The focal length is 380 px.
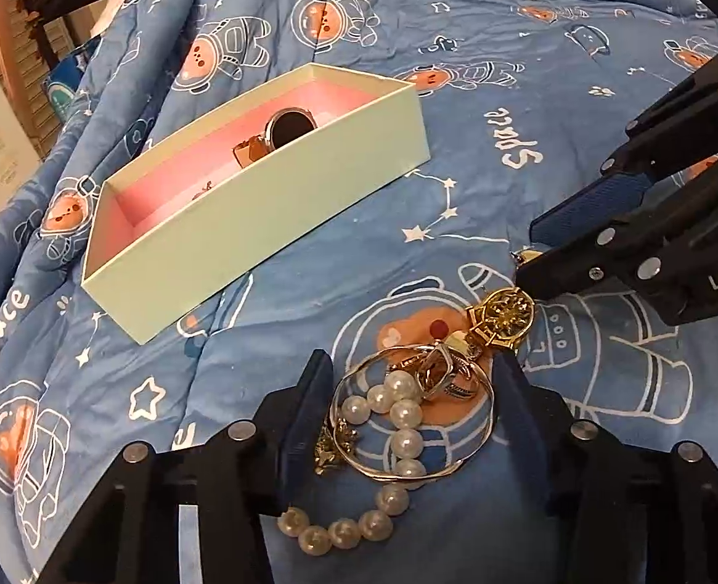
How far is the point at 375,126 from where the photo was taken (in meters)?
0.180

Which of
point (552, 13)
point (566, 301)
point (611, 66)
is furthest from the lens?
point (552, 13)

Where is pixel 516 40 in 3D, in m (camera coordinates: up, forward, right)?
(0.269, 0.314, 0.162)

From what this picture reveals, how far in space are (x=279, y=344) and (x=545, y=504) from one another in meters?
0.114

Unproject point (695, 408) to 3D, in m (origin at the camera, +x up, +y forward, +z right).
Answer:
(-0.039, 0.076, 0.098)

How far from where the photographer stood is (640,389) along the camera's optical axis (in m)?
0.089

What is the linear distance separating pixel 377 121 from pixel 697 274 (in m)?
0.161

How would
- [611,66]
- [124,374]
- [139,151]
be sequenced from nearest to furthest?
[124,374], [611,66], [139,151]

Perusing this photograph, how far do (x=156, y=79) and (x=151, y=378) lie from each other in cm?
32.3

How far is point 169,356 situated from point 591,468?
173mm

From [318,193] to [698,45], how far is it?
1.447ft

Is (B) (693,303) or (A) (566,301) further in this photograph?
(A) (566,301)

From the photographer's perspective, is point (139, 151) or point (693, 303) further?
point (139, 151)

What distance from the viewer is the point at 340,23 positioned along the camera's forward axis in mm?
344

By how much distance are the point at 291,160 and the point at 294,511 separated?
14.5cm

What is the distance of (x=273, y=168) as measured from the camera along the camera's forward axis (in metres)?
0.166

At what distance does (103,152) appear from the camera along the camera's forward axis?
0.900 ft

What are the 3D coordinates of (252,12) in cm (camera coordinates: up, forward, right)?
(28.0, 30.0, -12.1)

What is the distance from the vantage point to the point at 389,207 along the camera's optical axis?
190mm

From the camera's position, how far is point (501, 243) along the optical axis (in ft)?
0.497

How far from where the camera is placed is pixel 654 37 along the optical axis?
0.241 metres

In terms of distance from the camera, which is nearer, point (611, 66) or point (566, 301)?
point (566, 301)

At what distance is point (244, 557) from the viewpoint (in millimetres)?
49
